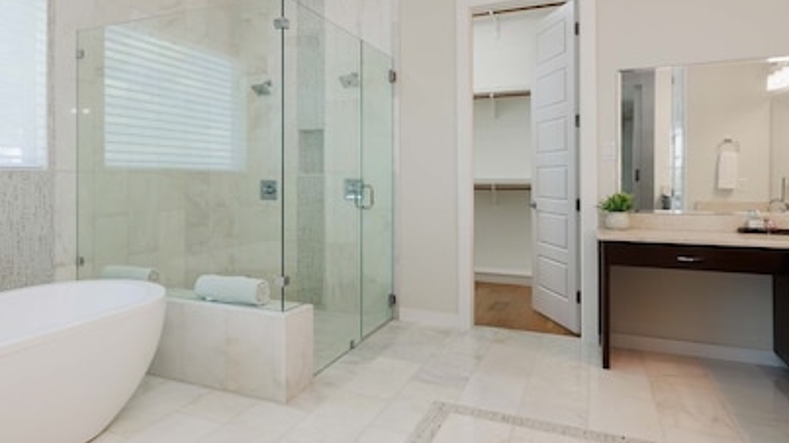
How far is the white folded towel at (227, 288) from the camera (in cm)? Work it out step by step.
Endpoints: (193, 286), (270, 293)
Physical size ≈ 39.8 cm
Apparent size = √((270 - 193)² + (293 - 286)²) = 77 px
Focal length ≈ 530 px
Distance from the camera = focal length · physical size / apparent size = 530 · 39.8 / 77 = 273.9 cm
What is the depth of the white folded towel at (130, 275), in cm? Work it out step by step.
Endpoints: (101, 271), (159, 275)
Physical size ≈ 34.2 cm
Apparent size = √((159 - 101)² + (275 - 271)²) = 58 px
Distance from the camera = focal length · physical size / apparent size = 530 · 34.2 / 58 = 312.5 cm
